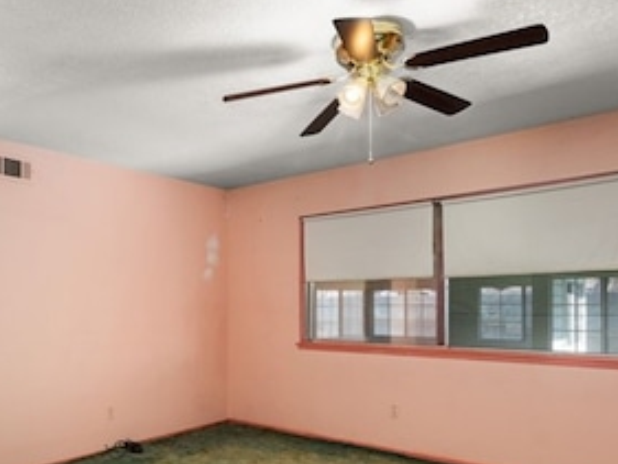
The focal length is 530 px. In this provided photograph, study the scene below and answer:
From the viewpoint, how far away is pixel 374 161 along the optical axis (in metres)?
5.36

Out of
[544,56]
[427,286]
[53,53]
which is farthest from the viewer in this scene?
[427,286]

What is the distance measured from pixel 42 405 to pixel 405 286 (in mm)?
3439

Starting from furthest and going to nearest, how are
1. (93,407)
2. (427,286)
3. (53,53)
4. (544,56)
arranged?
(427,286)
(93,407)
(544,56)
(53,53)

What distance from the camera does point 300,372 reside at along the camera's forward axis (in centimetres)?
546

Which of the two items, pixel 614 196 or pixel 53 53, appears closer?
pixel 53 53

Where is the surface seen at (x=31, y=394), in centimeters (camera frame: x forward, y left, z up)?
(379, 224, -131)

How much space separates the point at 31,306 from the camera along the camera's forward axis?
390cm

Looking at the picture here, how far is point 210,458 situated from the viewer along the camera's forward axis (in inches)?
170

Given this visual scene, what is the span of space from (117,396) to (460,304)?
10.3ft

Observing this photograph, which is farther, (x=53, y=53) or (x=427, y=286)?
(x=427, y=286)

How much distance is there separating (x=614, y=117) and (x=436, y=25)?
220cm

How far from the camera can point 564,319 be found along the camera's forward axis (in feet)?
15.2

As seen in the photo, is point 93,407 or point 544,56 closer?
point 544,56

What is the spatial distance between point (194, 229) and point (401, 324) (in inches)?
90.4

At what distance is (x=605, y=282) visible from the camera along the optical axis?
453cm

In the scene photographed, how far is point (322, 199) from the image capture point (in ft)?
18.4

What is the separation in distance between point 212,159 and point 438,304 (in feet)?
7.73

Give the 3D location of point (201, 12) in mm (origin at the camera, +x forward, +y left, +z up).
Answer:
(2474, 506, 942)

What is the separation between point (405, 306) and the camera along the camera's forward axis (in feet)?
17.3

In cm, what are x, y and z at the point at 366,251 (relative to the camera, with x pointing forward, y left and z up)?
(541, -47, -24)

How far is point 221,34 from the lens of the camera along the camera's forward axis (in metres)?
2.68

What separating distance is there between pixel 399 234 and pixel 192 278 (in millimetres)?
2084
